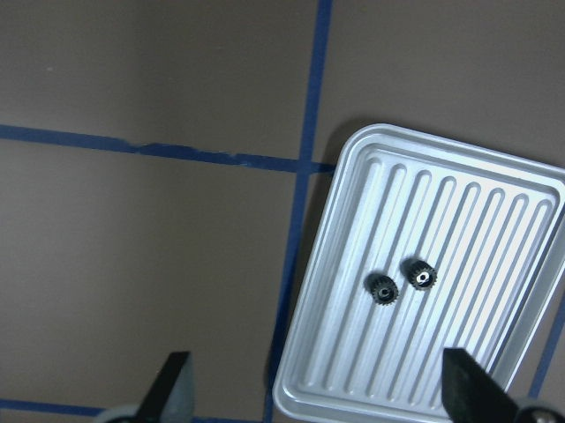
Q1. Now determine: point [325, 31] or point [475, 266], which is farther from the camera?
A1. Point [475, 266], I'd say.

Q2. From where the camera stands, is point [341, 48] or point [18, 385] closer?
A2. It's point [341, 48].

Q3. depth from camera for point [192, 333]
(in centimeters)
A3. Depth: 34.2 cm.

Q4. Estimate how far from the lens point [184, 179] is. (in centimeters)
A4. I'd say 30.7 cm.

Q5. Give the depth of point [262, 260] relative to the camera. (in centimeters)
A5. Estimated at 32.6 cm.

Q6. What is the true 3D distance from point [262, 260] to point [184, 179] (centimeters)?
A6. About 8.7 cm apart.

